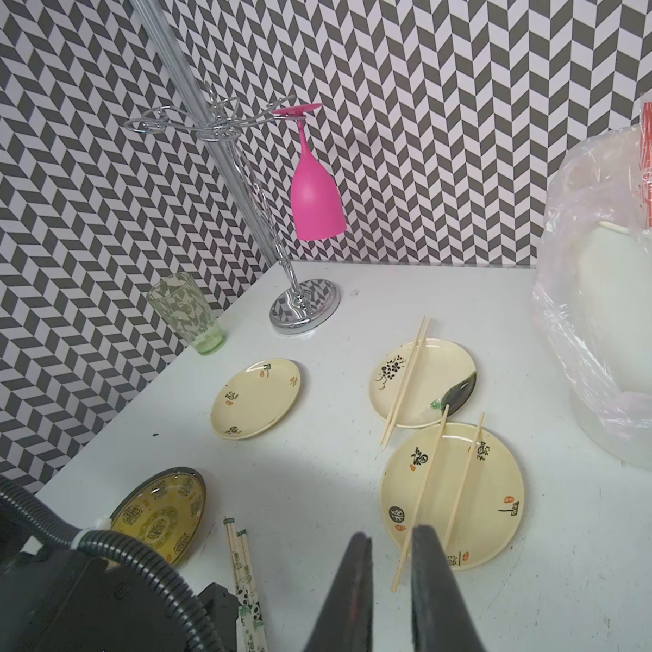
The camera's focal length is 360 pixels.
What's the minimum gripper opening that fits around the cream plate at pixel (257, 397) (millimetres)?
Approx. 149 mm.
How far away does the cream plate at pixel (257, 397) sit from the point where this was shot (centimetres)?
Approx. 57.0 cm.
